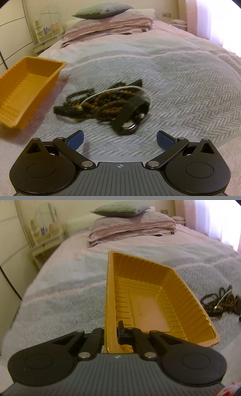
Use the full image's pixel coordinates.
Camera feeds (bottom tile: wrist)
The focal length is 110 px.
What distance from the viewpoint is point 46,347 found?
0.194ft

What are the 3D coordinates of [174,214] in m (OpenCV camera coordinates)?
(1.143, -1.638, 1.589)

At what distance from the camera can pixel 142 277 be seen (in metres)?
0.30

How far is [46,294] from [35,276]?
1.61 meters

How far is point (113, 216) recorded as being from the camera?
750mm

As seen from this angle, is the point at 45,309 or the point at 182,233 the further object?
the point at 182,233

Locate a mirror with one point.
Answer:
[44, 215]

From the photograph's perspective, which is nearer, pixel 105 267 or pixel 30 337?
pixel 30 337

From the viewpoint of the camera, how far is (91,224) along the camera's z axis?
1366 mm

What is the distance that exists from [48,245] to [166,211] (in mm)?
2178

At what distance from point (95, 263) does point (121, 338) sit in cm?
46.0

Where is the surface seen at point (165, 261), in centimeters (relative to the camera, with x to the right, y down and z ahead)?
(19.6, -14.2, 42.0)

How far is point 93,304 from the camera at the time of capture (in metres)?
0.33

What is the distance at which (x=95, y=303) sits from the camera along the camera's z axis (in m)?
0.33

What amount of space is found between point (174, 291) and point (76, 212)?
1.93 metres

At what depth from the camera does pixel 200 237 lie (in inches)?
26.30

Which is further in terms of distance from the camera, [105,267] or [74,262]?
[74,262]

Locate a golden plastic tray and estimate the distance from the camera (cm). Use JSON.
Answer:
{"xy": [178, 296], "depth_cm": 24.6}

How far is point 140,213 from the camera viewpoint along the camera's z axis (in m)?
0.72
